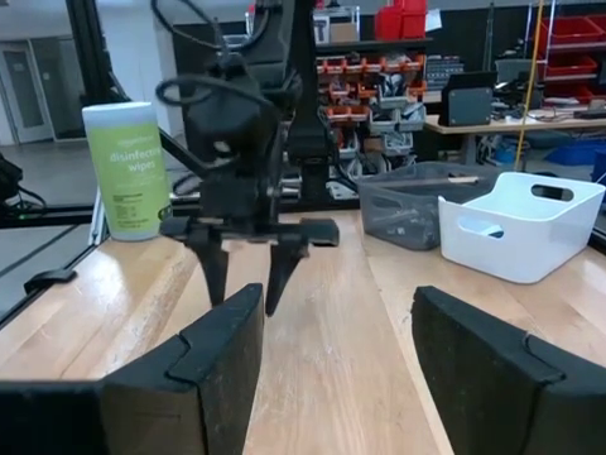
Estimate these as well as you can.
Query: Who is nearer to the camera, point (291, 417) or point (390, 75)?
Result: Point (291, 417)
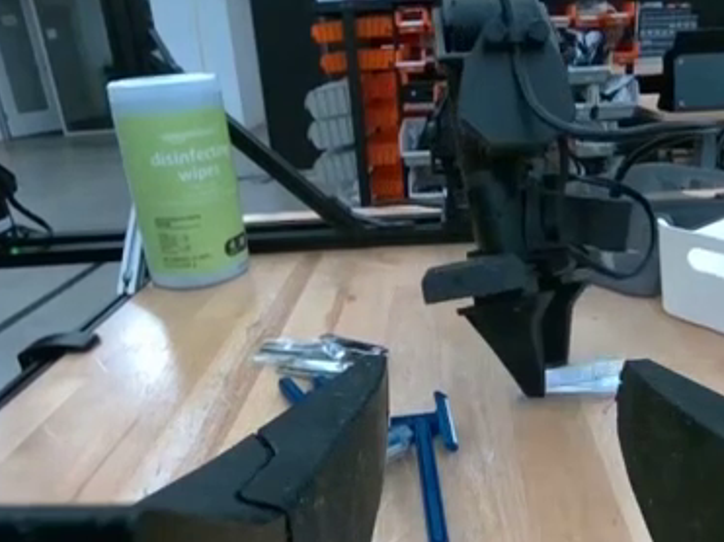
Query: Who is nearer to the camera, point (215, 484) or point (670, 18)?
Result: Point (215, 484)
